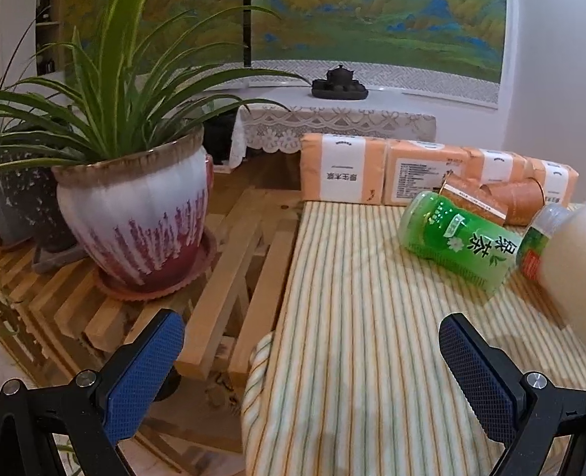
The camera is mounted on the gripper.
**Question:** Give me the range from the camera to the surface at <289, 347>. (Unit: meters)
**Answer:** about 0.223 meters

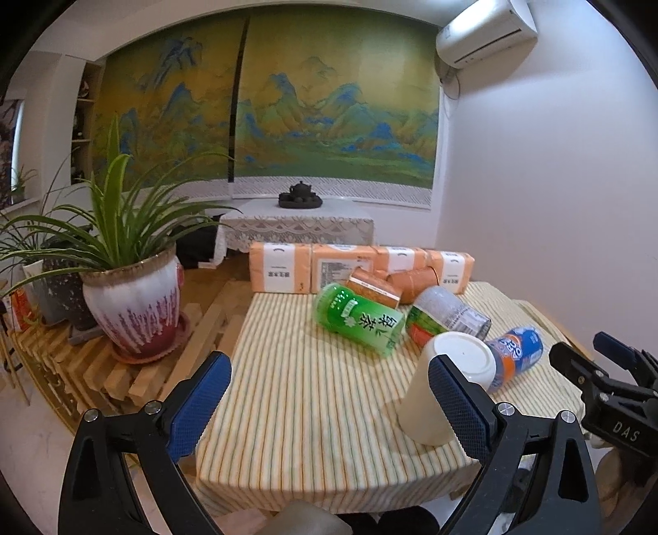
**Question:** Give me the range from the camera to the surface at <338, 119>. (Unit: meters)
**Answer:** about 1.489 meters

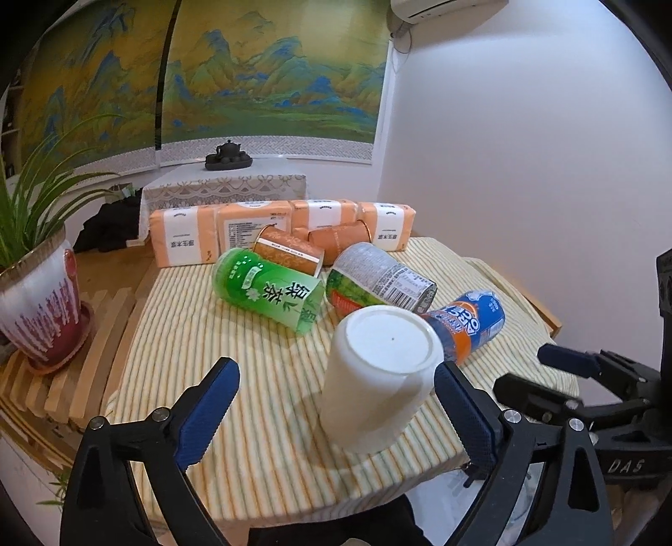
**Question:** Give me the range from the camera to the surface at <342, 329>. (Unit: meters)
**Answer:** about 0.149 meters

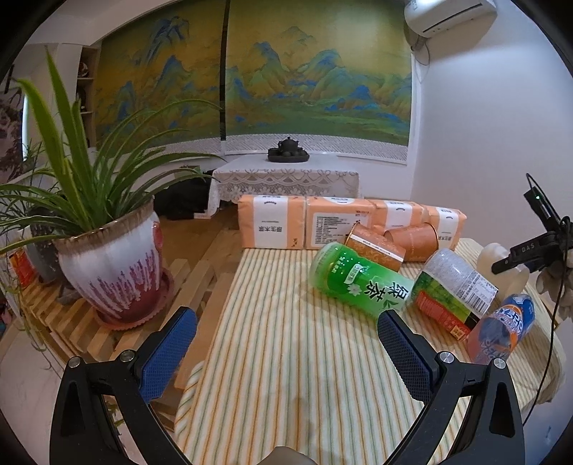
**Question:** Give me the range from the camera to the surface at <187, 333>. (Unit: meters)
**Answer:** about 0.096 meters

